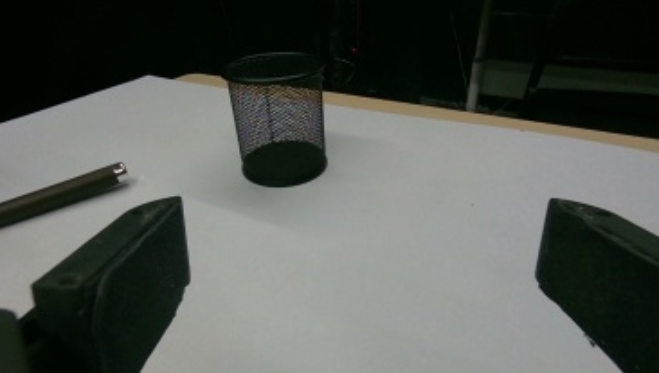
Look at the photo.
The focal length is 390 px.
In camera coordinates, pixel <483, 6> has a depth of 1.47 m.
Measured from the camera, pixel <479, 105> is 1.79 m away.
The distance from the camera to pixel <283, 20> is 1.60 m.
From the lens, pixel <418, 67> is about 1.91 m away.
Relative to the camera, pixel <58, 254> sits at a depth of 0.28 m.
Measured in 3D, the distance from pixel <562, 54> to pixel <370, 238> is 0.86 m.
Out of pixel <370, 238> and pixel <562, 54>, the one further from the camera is pixel <562, 54>.
